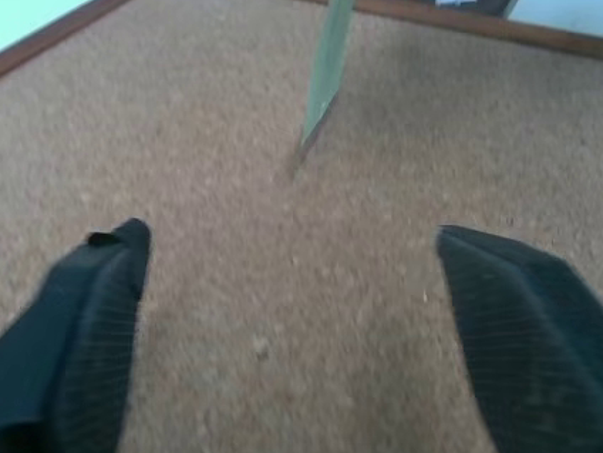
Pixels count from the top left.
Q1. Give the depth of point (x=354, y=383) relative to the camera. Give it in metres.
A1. Roughly 0.141 meters.

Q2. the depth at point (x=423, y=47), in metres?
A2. Roughly 0.261 meters.

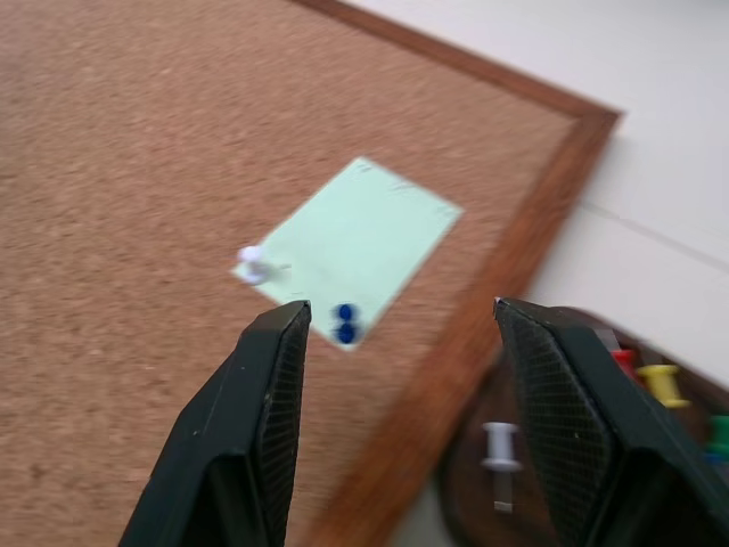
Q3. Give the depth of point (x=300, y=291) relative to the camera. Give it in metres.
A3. Roughly 0.150 meters.

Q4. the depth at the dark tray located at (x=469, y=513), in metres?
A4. Roughly 0.116 meters.

